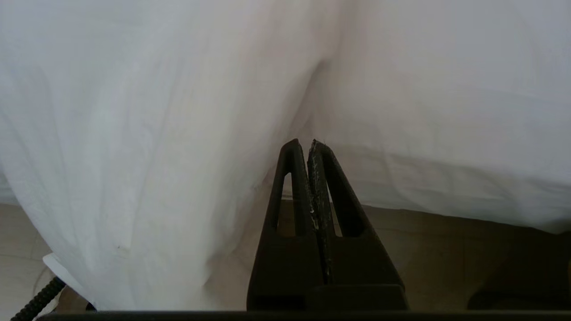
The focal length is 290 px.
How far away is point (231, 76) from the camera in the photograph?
144 mm

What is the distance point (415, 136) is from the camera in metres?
0.23

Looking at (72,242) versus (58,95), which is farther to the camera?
(72,242)

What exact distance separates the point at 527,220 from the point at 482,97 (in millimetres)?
158

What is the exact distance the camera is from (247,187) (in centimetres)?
15.6

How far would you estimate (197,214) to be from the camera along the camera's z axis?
15.1 cm

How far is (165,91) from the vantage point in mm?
162

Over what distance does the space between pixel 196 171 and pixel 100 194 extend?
10.8 centimetres

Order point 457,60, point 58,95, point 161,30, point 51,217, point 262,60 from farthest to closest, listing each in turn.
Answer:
1. point 51,217
2. point 457,60
3. point 58,95
4. point 161,30
5. point 262,60

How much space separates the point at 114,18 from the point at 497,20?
27.3 centimetres

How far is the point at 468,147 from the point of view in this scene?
22.2 centimetres

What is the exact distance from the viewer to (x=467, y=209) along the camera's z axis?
0.29 metres

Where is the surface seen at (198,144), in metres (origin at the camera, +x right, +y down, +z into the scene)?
(-0.045, -0.009, 0.148)

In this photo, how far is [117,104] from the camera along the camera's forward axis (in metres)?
0.19

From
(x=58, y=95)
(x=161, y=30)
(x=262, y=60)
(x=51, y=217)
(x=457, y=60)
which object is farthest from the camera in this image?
(x=51, y=217)

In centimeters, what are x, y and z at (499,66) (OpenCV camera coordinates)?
(16.1, -7.2, 21.6)

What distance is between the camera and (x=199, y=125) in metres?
0.15

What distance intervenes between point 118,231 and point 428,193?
25.9 cm

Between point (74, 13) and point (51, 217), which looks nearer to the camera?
point (74, 13)

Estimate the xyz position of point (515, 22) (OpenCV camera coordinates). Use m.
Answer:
(0.174, -0.105, 0.218)

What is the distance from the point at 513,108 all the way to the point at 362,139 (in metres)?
0.11

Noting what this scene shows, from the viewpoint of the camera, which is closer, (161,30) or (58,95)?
(161,30)

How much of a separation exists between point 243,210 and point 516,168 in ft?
0.68
